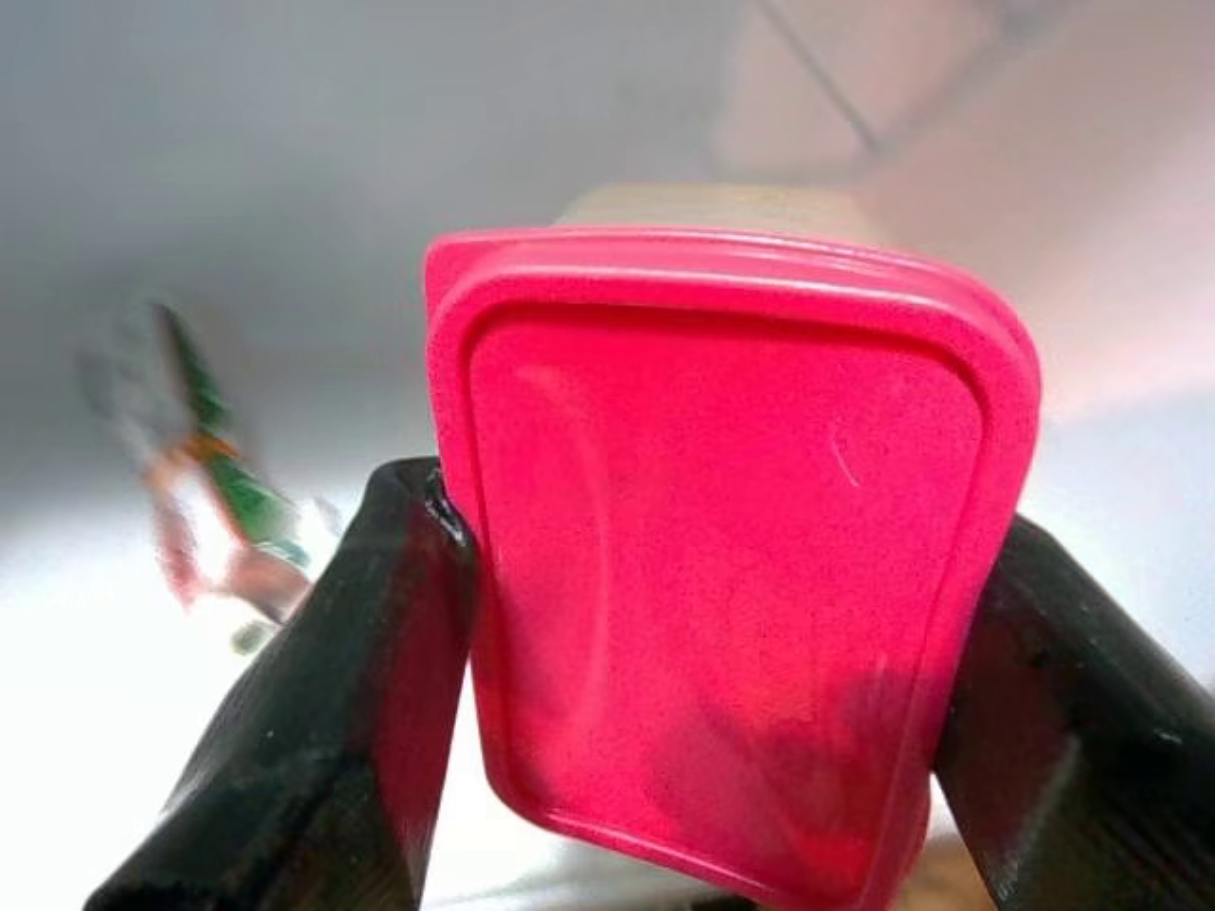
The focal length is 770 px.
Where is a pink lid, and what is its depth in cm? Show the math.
Pixel: (735, 454)
Endpoints: (481, 546), (981, 587)
Size in the image = √((981 − 481)² + (587 − 546)²) = 502 px
Real size ≈ 5.1 cm
Distance = focal length × real size ÷ size in the image = 770 × 5.1 ÷ 502 = 7.8 cm
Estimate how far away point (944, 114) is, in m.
0.22
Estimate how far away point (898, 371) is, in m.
0.07
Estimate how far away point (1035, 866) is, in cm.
6.5
